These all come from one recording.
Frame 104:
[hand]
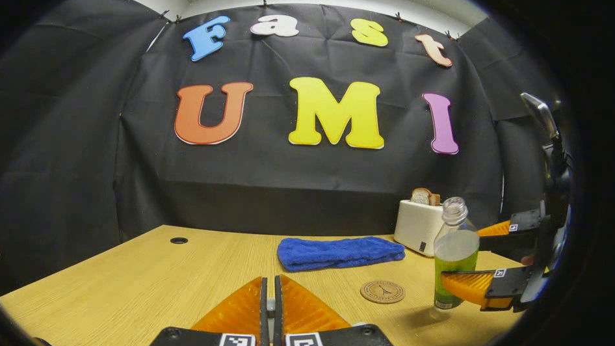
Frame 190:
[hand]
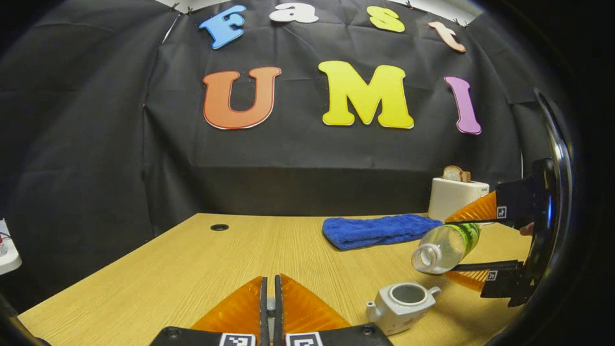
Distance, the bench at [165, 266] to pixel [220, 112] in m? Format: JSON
{"estimate_m": 0.586}

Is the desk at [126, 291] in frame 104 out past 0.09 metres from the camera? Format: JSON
{"estimate": true}

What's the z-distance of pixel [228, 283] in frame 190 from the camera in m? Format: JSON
{"estimate_m": 0.253}

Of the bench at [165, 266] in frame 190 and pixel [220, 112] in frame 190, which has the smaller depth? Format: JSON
{"estimate": "bench at [165, 266] in frame 190"}

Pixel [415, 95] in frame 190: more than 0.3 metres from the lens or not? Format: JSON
{"estimate": true}

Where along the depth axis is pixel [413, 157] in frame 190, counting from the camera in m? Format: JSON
{"estimate_m": 0.660}

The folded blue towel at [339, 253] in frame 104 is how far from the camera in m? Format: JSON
{"estimate_m": 0.426}

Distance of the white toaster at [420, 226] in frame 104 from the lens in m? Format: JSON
{"estimate_m": 0.495}

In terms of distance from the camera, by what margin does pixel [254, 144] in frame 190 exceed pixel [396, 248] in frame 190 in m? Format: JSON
{"estimate_m": 0.242}

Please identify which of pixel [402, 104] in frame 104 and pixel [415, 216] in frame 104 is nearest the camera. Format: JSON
{"estimate": "pixel [415, 216] in frame 104"}

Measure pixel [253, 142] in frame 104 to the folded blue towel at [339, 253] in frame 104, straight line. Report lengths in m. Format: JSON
{"estimate_m": 0.459}

